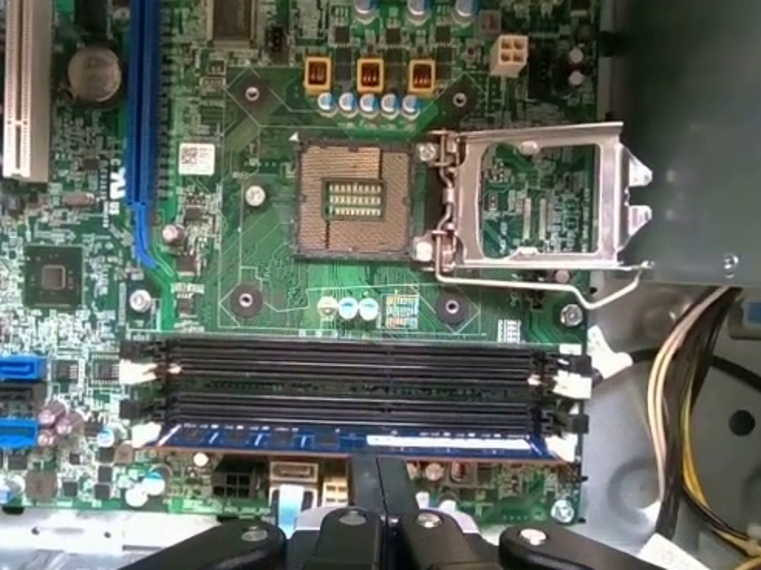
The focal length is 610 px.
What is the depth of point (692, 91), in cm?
17.4
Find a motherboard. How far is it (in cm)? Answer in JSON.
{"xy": [189, 309], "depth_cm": 22.4}
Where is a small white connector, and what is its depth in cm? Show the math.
Location: (509, 51)
Edge pixels: (509, 34), (509, 76)
Size in pixels = 76 - 34 = 42 px
Real size ≈ 1.4 cm
Depth = focal length * real size / size in pixels = 610 * 1.4 / 42 = 20.3 cm
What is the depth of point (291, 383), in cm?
21.9
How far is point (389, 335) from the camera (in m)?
0.222
